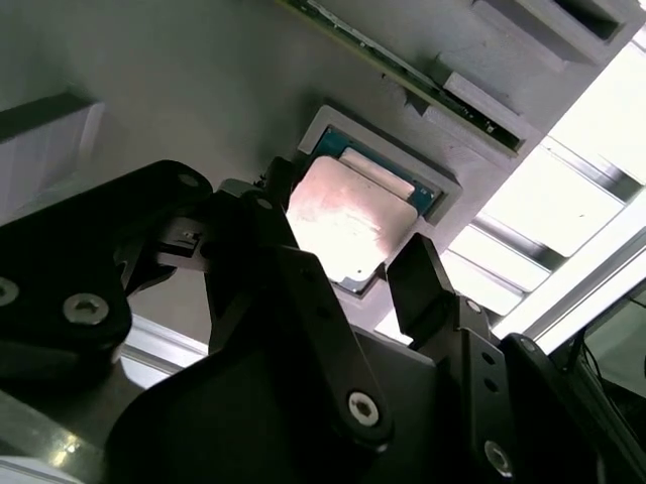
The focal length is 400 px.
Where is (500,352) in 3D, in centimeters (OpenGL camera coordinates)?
(4.6, -2.9, -10.2)

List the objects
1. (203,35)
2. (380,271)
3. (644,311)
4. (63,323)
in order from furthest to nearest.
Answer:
(644,311) > (380,271) > (203,35) > (63,323)

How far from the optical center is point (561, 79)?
130 mm

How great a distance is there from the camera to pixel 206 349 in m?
0.213

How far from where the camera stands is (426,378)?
8.8cm

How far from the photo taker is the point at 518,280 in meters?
0.181

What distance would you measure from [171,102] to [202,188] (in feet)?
0.170

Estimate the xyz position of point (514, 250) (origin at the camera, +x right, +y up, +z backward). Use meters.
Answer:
(0.083, -0.005, -0.173)

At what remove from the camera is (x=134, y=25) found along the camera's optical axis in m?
0.128

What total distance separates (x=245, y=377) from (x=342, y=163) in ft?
0.275

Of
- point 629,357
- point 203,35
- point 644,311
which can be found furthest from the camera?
point 629,357

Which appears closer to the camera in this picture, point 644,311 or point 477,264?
point 477,264

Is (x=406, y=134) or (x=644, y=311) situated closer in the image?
(x=406, y=134)

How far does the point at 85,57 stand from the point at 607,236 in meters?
0.212

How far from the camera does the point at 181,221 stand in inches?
3.95

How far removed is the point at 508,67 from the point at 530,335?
131mm

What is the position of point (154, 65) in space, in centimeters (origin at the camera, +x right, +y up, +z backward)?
(-5.6, 5.9, -13.4)

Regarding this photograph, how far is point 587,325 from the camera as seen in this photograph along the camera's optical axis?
0.191 meters

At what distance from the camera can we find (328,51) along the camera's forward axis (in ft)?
0.426

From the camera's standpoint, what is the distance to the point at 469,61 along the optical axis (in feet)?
0.424

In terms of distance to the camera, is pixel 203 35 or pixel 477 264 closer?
pixel 203 35

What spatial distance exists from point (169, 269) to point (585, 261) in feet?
0.561

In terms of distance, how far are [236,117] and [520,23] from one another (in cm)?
9.5
